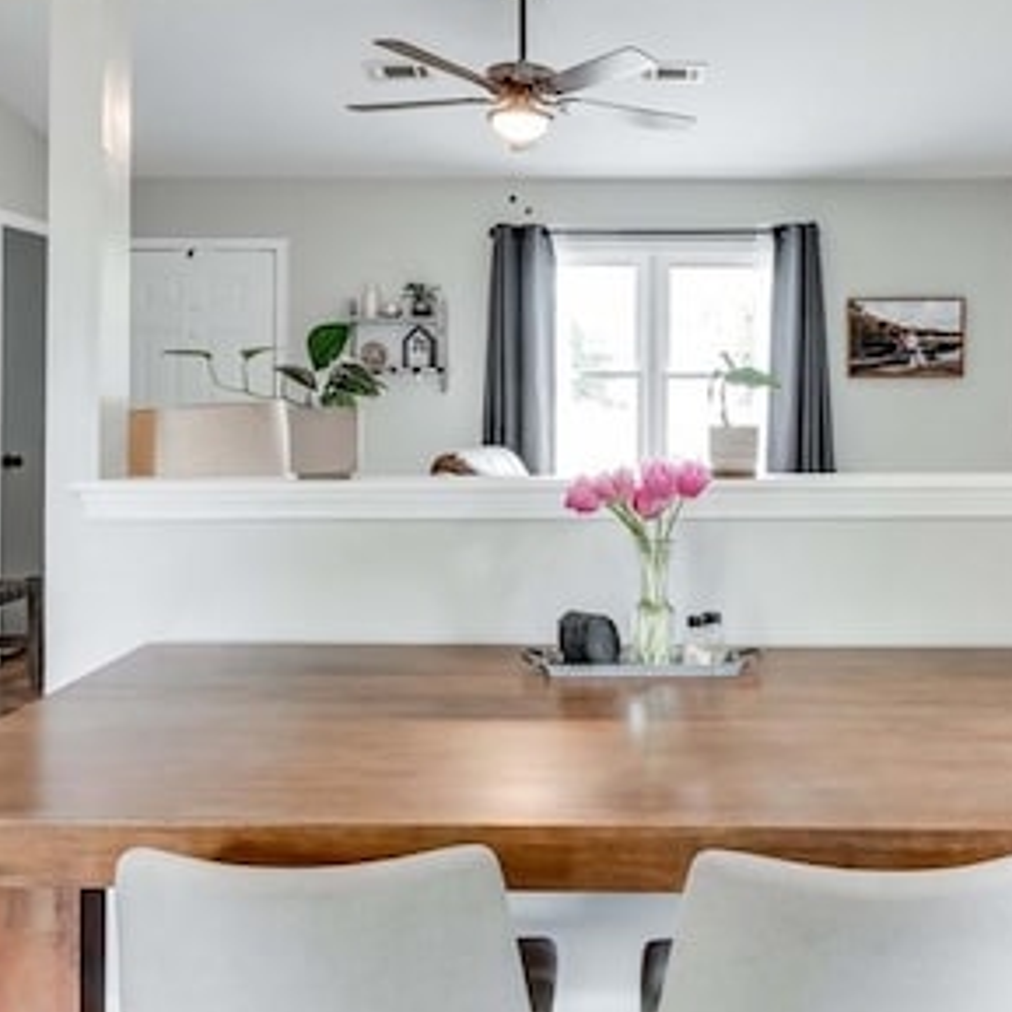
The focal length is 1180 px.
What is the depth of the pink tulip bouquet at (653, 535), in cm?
195.1
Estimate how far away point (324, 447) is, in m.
2.293
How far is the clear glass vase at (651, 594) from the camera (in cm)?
196.1
